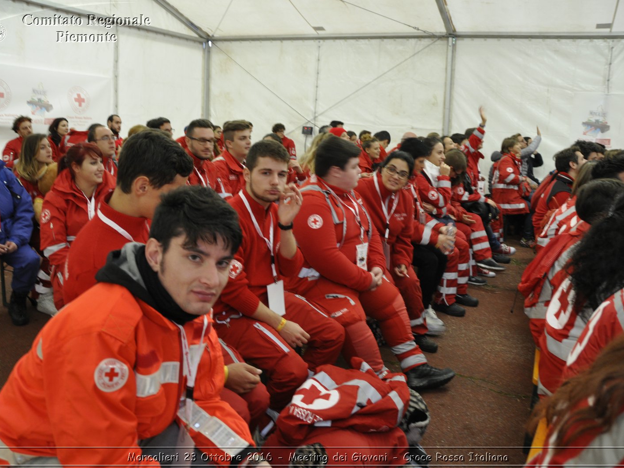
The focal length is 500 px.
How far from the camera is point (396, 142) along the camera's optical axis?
1088cm

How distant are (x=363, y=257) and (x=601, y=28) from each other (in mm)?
8481

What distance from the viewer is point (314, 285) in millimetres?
3057

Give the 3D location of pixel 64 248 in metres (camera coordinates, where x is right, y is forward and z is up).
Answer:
(-1.63, 3.29, -0.09)

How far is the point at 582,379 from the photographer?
99 cm

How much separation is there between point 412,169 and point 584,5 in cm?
654

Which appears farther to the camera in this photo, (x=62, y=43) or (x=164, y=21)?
(x=164, y=21)

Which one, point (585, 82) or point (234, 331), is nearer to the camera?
point (234, 331)

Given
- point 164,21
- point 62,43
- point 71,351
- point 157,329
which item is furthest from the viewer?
point 164,21

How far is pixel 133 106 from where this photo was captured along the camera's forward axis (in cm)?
1036

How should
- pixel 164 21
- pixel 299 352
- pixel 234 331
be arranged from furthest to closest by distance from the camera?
1. pixel 164 21
2. pixel 299 352
3. pixel 234 331

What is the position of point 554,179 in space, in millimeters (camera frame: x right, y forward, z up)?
(2806, 5714, 628)

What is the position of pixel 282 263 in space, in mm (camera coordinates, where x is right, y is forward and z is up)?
(-165, 2747, -165)

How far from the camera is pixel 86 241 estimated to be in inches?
83.6

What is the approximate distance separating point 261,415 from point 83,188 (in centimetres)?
208

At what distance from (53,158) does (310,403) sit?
17.0ft

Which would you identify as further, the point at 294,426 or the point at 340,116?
the point at 340,116

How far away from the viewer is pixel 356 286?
3.04 metres

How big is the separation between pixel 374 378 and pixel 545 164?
9087mm

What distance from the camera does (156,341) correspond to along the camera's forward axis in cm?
146

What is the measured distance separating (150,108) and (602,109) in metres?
9.16

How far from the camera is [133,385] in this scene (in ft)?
4.44

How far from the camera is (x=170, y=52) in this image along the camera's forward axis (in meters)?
11.1
